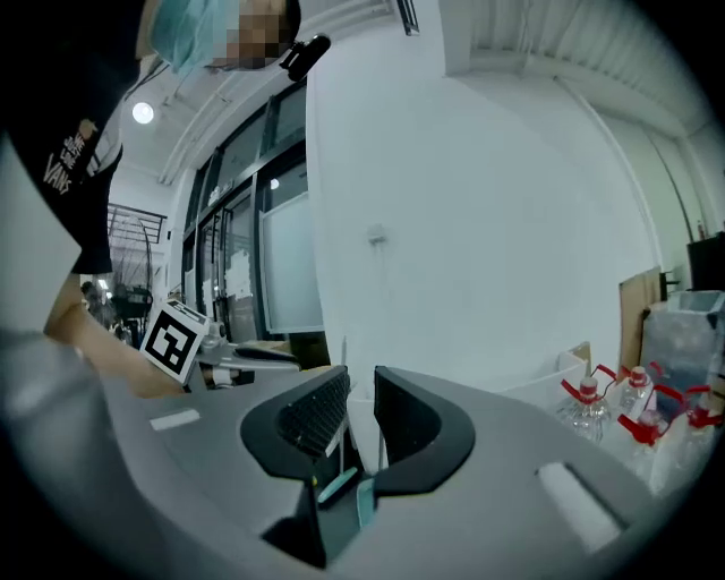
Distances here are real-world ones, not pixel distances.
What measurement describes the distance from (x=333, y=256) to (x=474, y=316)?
29.15 inches

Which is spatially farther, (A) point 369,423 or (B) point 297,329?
(B) point 297,329

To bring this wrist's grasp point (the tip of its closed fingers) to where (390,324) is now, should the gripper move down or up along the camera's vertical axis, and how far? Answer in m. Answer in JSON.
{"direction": "down", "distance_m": 0.138}

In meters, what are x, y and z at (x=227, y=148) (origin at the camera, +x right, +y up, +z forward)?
(-2.641, 2.621, 2.247)

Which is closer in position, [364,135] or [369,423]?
[369,423]

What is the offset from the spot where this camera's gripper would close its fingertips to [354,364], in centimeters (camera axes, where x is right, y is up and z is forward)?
(-4.2, -36.2, 73.0)

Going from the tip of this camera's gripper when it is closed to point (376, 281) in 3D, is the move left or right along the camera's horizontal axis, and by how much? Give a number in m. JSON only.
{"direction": "right", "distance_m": 0.070}

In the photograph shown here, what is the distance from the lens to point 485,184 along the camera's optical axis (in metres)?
0.645

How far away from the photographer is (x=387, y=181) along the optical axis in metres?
0.811

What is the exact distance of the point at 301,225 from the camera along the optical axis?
137.1cm

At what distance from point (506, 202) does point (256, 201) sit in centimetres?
209.1

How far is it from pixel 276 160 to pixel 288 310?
1.583 meters

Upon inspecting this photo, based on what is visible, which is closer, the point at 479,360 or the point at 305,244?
the point at 479,360

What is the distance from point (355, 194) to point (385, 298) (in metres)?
0.584

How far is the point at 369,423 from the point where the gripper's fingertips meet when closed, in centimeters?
72.2

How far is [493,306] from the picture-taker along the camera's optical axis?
2.072 ft

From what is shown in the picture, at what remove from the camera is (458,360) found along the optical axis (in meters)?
0.669

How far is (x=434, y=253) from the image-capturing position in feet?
2.399

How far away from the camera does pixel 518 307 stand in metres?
0.590

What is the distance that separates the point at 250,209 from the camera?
153.9 cm

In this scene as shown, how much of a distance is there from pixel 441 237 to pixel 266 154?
2075 millimetres

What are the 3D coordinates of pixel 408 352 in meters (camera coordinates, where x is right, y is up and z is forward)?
(0.209, -0.320, 0.750)

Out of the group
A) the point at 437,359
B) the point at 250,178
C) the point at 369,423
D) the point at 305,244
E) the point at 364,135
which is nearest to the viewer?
the point at 369,423

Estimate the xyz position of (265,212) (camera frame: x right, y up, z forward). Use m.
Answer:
(-1.046, 0.768, 1.608)

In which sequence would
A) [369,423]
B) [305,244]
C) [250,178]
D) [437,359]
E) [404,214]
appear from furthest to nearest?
[250,178] > [305,244] > [404,214] > [437,359] > [369,423]

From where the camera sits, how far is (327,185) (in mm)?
932

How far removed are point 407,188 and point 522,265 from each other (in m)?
0.651
